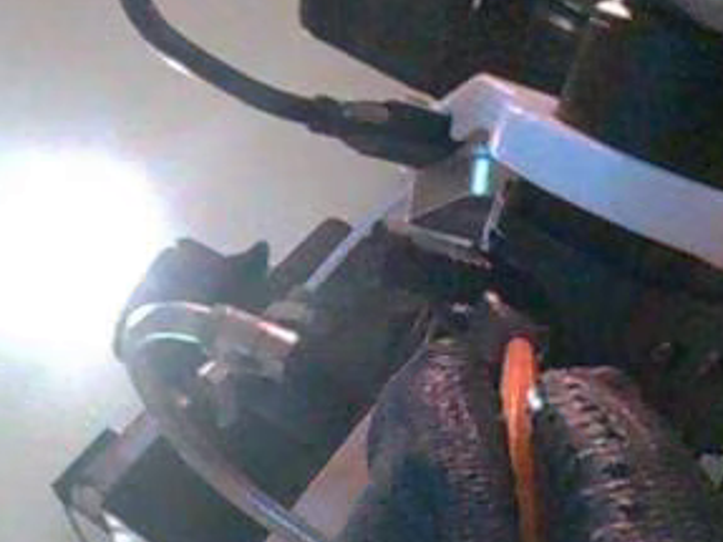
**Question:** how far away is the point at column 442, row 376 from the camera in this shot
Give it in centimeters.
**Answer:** 8.6 cm

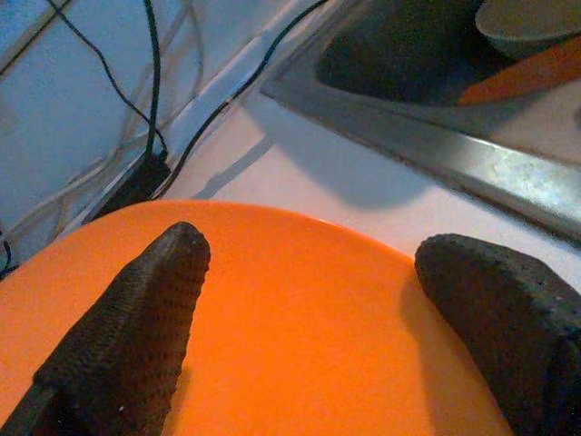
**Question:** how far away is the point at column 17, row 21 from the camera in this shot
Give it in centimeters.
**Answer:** 37.5 cm

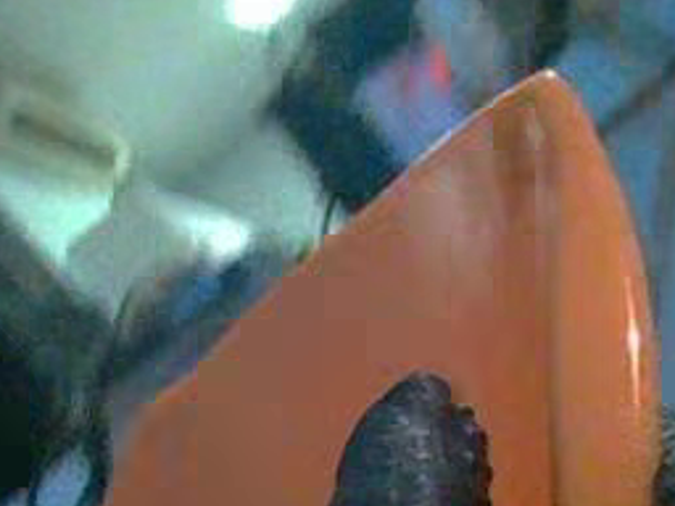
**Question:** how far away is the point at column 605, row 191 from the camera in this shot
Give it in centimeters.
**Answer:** 10.3 cm

